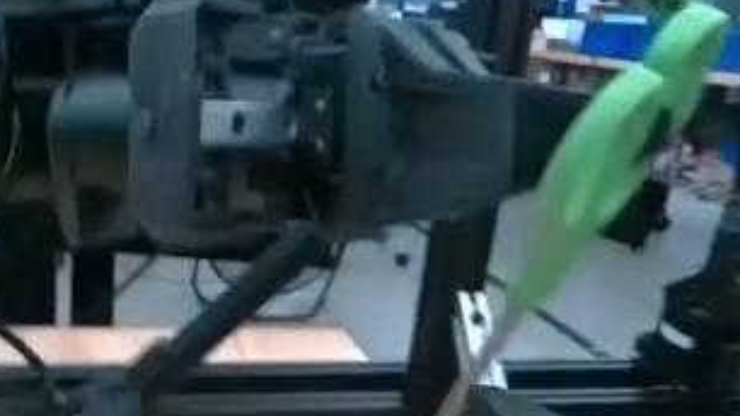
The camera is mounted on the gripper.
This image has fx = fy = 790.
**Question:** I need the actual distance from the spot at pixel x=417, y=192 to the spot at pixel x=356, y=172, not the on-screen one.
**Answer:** Approximately 2.0 cm.

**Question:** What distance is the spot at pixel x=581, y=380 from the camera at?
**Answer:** 64.6 cm, roughly.

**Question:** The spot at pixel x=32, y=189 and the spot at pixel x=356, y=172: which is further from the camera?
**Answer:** the spot at pixel x=32, y=189

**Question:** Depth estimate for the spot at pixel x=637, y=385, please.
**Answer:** 65.0 cm, roughly.

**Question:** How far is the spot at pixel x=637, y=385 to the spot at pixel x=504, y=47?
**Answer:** ~30.6 cm

